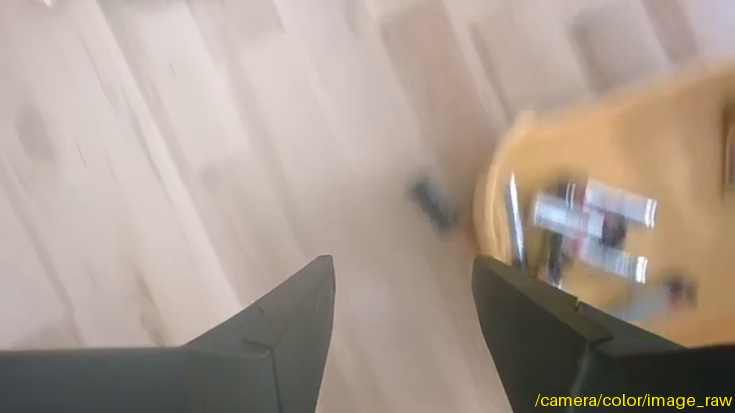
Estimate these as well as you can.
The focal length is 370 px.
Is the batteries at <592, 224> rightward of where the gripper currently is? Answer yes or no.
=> yes
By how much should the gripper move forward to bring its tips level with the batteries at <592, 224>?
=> roughly 8.5cm
